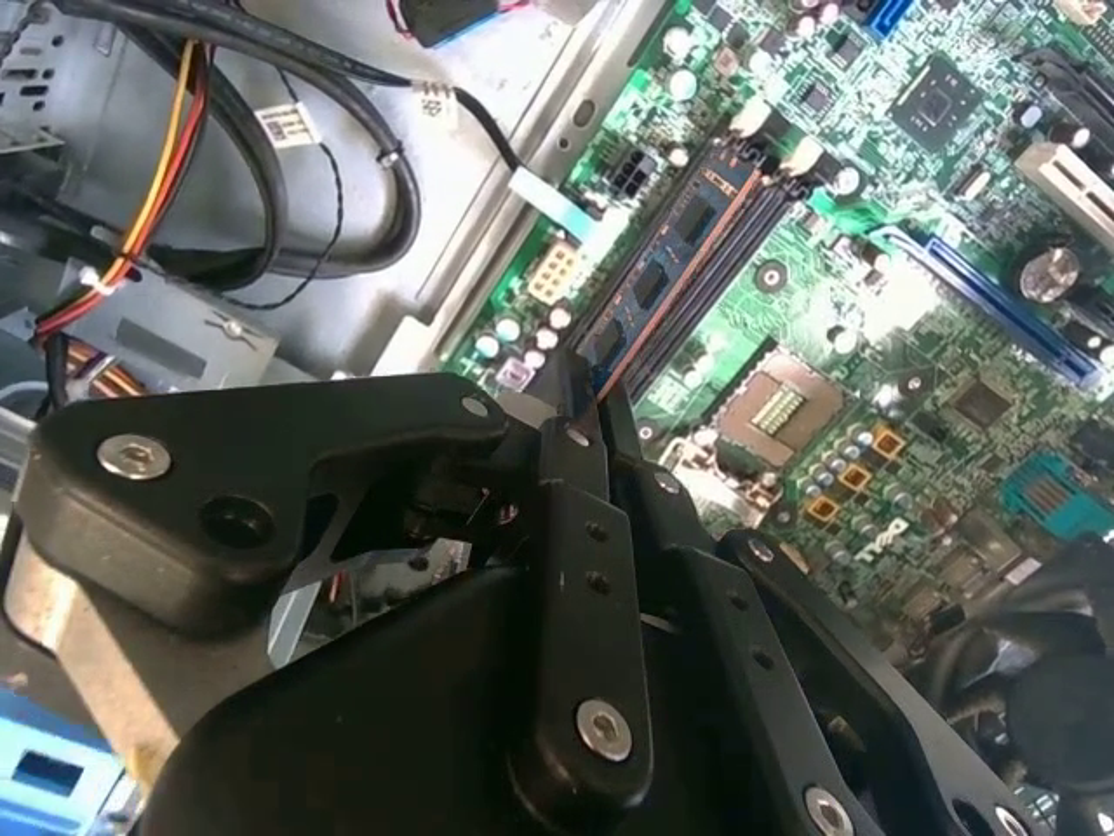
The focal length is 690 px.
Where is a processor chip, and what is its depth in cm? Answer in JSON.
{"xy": [787, 401], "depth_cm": 26.6}
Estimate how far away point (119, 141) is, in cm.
23.1
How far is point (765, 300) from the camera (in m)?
0.25
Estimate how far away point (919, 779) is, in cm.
7.8
